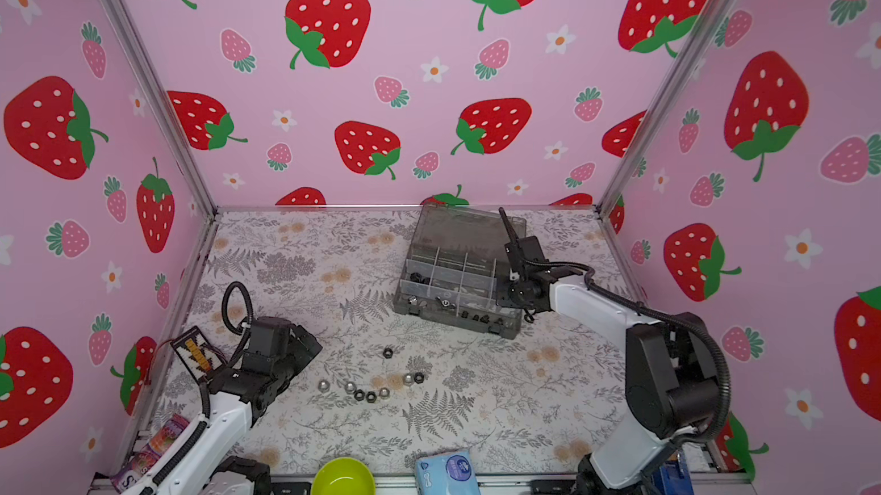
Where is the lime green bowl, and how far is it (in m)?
(342, 490), 0.760 m
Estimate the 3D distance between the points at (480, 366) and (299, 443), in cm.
41.5
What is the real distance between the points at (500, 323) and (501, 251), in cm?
24.8
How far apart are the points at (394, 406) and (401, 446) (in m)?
0.08
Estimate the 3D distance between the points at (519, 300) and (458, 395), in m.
0.25
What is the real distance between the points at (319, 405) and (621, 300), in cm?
61.1
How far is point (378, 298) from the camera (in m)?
1.04
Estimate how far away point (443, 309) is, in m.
1.01
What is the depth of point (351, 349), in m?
0.95
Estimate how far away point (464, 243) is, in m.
1.16
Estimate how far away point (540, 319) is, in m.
1.00
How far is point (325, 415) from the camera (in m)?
0.86
